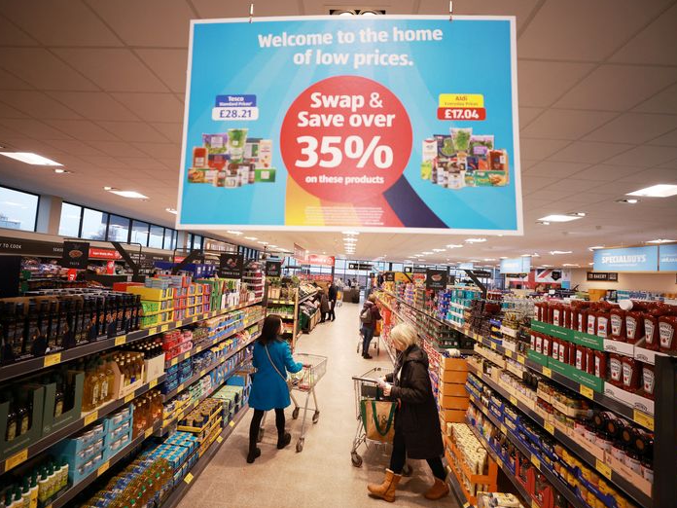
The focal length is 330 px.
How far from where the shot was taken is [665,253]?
8.71 metres

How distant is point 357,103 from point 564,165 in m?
4.58

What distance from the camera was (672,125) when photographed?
3311 millimetres

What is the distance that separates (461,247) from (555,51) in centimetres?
1523

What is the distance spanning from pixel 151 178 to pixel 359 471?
21.4 ft

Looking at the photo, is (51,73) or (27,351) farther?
(51,73)

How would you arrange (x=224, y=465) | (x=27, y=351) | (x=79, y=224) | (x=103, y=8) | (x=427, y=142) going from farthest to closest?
(x=79, y=224) > (x=224, y=465) > (x=103, y=8) > (x=27, y=351) > (x=427, y=142)

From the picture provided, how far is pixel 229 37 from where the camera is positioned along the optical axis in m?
1.47

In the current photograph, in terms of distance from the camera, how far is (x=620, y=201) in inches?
254

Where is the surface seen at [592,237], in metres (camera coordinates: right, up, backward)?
(8.50, 0.55, -11.23)

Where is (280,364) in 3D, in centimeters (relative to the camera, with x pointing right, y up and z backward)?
(-67, -127, -380)

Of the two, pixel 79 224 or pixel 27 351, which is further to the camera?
pixel 79 224

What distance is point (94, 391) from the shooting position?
220 cm

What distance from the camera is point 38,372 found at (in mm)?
2173

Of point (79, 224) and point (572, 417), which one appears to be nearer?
point (572, 417)

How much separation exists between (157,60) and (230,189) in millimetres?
2160

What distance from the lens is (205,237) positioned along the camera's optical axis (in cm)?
1998

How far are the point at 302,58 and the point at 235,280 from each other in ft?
14.2

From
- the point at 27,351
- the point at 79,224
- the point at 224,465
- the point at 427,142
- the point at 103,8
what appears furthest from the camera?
the point at 79,224

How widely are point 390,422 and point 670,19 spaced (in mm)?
3894

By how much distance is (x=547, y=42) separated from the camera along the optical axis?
2279 mm

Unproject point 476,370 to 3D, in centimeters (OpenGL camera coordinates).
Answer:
(158, -134, -385)

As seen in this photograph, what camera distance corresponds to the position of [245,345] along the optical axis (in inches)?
237
